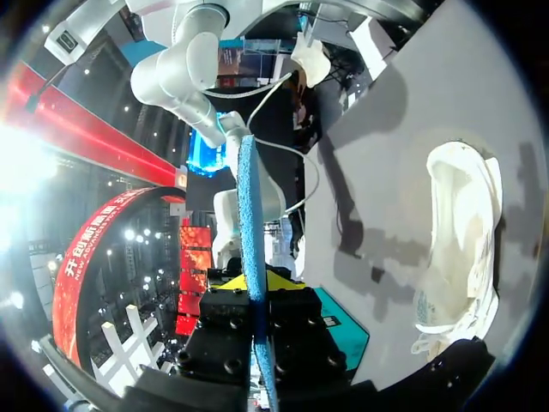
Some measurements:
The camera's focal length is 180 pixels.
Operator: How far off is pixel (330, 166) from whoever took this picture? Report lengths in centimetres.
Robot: The depth is 61.7 cm.
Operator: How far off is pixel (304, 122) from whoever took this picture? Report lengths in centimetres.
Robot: The depth is 307.4 cm.
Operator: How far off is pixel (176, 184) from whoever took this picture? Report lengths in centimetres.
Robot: The depth is 632.4 cm.
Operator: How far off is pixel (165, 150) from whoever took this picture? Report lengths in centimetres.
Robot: The depth is 578.6 cm.
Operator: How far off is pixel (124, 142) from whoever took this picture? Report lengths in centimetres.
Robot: The depth is 343.0 cm.
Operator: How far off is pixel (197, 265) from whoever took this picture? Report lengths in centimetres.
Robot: The depth is 612.0 cm.
